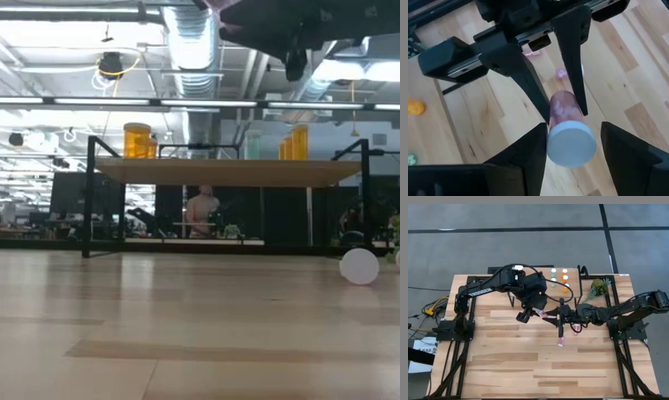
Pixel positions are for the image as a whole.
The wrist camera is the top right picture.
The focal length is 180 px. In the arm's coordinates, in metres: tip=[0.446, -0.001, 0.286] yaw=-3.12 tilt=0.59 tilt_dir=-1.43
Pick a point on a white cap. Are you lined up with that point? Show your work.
White cap: at (571, 142)
Going straight down, the gripper lands at: (574, 130)
Offset right in the image ≈ -0.001 m
Offset up in the image ≈ -0.007 m
Image right, in the arm's axes = (cos(yaw), sin(yaw)) = (cos(-3.12), sin(-3.12)) = (-1.000, -0.022)
Image up, in the arm's axes = (-sin(yaw), cos(yaw)) = (0.022, -1.000)
Move = offset right × image right + offset up × image up = -0.001 × (-1.000, -0.022) + (-0.007) × (0.022, -1.000) = (0.001, 0.007) m
New position = tip + move = (0.446, -0.001) + (0.001, 0.007) = (0.447, 0.006) m
Distance to move = √(0.001² + 0.007²) = 0.007 m
Lined up (within 0.02 m)? 0.007 < 0.02, so yes
